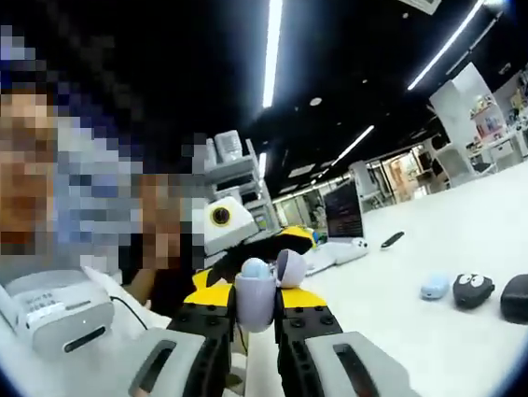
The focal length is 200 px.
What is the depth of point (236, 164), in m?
2.332
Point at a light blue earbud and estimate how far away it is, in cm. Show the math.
Location: (254, 269)
Edges: (242, 268), (270, 268)
Apparent size = 270 - 242 = 28 px
True size ≈ 1.5 cm
Distance = focal length * true size / apparent size = 200 * 1.5 / 28 = 10.7 cm
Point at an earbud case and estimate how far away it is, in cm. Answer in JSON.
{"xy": [255, 298], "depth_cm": 9.1}
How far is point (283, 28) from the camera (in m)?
1.543
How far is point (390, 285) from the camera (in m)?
0.296
